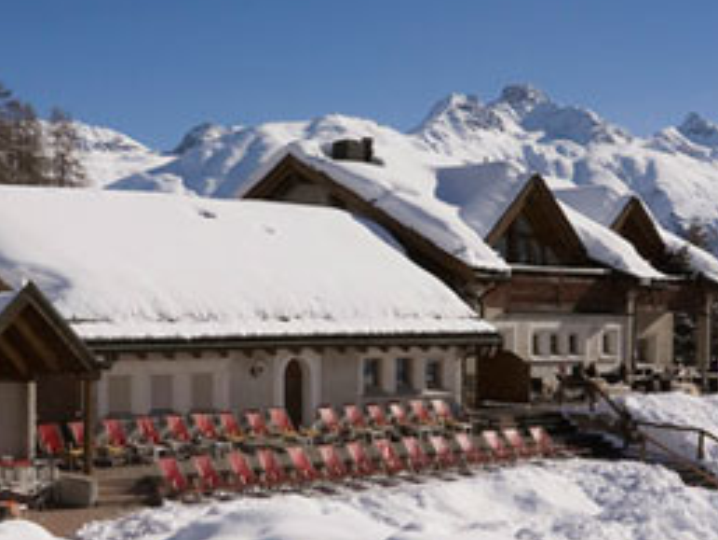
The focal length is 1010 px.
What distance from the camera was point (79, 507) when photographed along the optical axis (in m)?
16.6

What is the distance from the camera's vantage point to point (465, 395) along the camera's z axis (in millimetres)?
28371

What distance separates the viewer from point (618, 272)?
33793 mm

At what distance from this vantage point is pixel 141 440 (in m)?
20.4

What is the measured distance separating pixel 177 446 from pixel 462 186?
17401 millimetres

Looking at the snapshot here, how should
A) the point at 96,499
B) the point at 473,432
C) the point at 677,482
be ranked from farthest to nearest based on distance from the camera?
the point at 473,432
the point at 677,482
the point at 96,499

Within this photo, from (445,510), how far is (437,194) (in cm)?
1792

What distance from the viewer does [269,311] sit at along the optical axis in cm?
2331

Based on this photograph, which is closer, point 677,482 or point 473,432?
point 677,482

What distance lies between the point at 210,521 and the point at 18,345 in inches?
316

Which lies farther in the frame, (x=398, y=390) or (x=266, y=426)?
(x=398, y=390)

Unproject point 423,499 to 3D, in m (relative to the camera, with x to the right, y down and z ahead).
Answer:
(1.20, 4.28, 18.61)

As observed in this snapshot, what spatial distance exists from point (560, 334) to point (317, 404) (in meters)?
11.2

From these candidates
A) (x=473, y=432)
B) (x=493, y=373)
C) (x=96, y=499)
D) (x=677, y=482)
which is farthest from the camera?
(x=493, y=373)

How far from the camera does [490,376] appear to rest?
30170mm

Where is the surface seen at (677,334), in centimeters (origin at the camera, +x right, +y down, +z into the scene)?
(1388, 283, 4398)

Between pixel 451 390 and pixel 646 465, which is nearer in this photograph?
pixel 646 465

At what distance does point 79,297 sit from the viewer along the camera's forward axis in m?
20.4

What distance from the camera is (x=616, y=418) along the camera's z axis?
84.6ft

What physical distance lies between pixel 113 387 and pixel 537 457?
9704mm

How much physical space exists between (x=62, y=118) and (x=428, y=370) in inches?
1452

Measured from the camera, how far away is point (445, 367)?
90.0 ft

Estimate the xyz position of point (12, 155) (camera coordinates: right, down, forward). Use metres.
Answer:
(-16.13, -5.31, 46.82)
